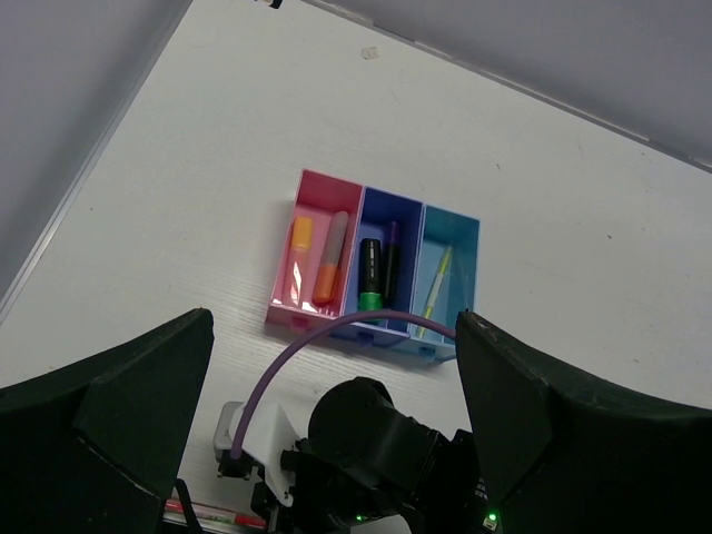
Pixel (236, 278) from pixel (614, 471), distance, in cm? Approx. 47.9 cm.
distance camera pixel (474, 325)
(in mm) Approx. 128 mm.
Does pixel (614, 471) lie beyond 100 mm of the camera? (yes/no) No.
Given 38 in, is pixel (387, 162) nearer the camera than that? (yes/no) Yes.
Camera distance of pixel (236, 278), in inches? Approx. 20.0 in.
